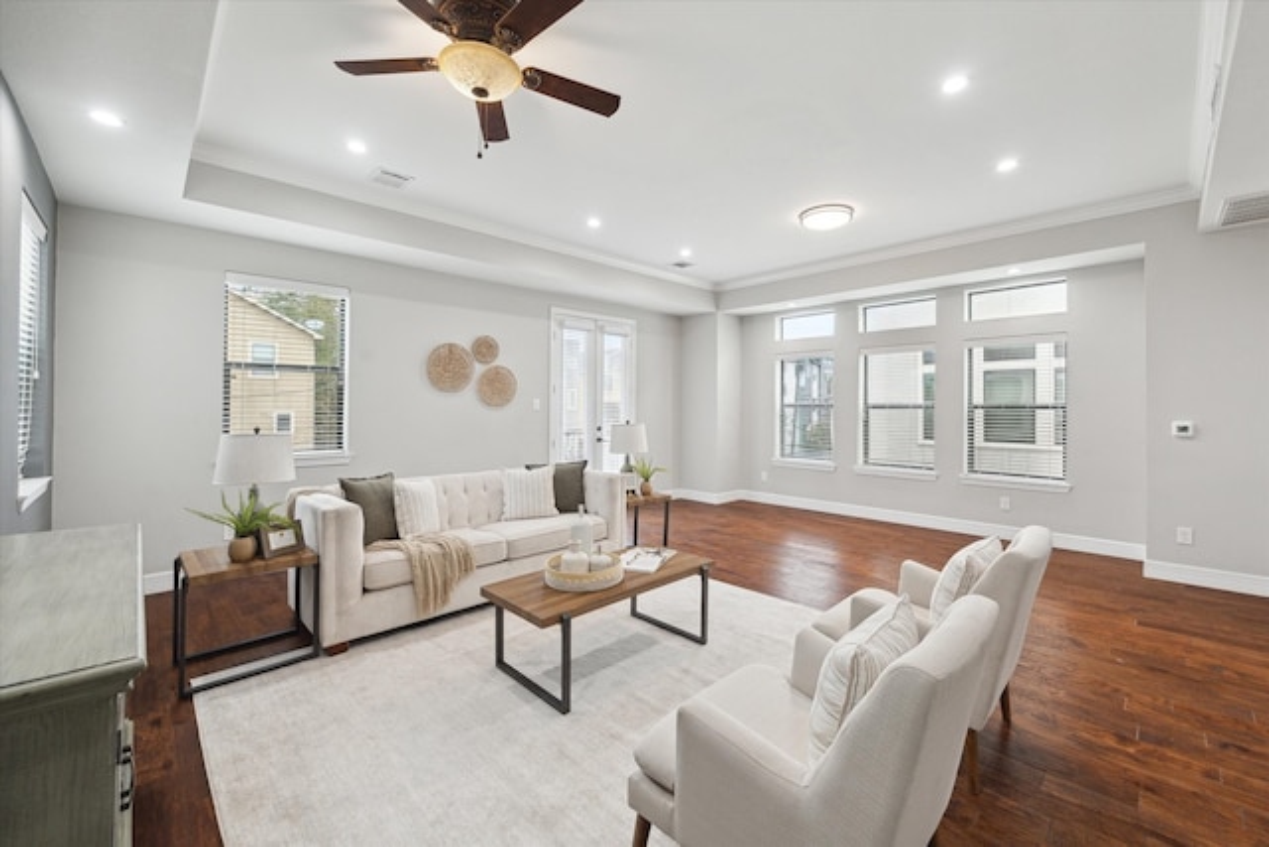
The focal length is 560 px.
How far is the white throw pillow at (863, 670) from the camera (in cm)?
124.5
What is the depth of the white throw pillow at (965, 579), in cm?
189.8
